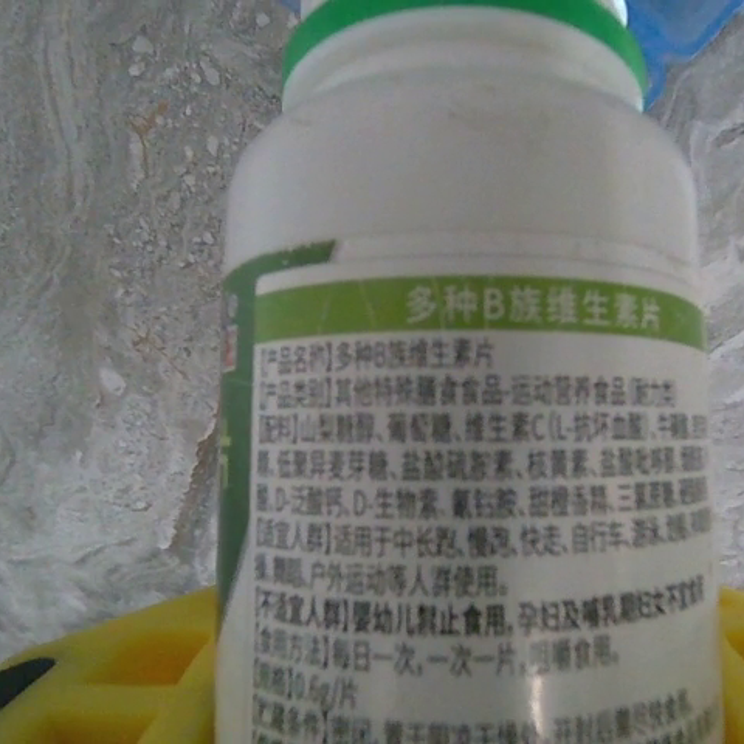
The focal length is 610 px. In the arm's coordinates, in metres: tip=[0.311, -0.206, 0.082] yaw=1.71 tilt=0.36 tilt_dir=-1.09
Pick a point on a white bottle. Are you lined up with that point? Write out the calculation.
White bottle: at (467, 551)
Going straight down, the gripper lands at: (564, 379)
Error right in the picture ≈ 0.010 m (measured parallel to the ground, though from here the point appears left of the landing spot)
Error up in the picture ≈ 0.045 m (measured parallel to the ground, though from here the point appears below the landing spot)
Picture right, in the arm's axes = (cos(yaw), sin(yaw)) = (cos(1.71), sin(1.71)) = (-0.139, 0.990)
Picture up, in the arm's axes = (-sin(yaw), cos(yaw)) = (-0.990, -0.139)
Move = error right × picture right + error up × picture up = 0.010 × (-0.139, 0.990) + 0.045 × (-0.990, -0.139) = (-0.046, 0.004) m
Target = tip + move = (0.311, -0.206) + (-0.046, 0.004) = (0.265, -0.202) m
Distance to move = √((-0.046)² + 0.004²) = 0.046 m
Lined up (within 0.02 m)? 0.046 ≥ 0.02, so no
